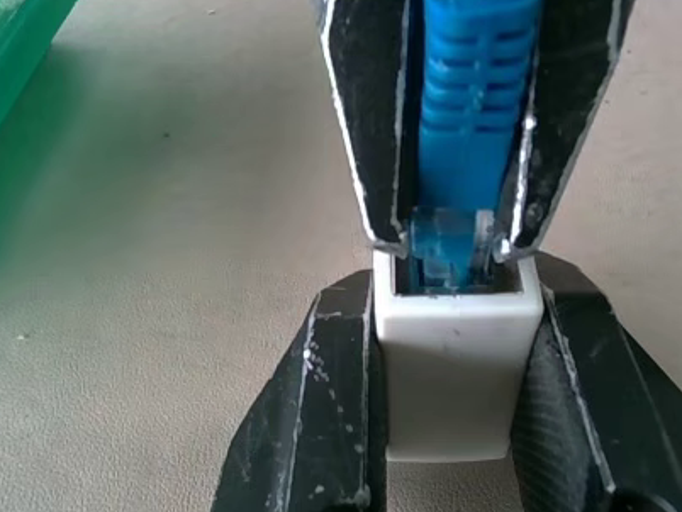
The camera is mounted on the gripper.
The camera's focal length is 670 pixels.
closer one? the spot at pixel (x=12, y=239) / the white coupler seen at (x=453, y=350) The white coupler seen at (x=453, y=350).
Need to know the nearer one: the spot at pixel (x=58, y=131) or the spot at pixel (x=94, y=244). The spot at pixel (x=94, y=244).
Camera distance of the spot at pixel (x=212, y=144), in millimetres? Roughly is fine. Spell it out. One hundred forty-one millimetres.
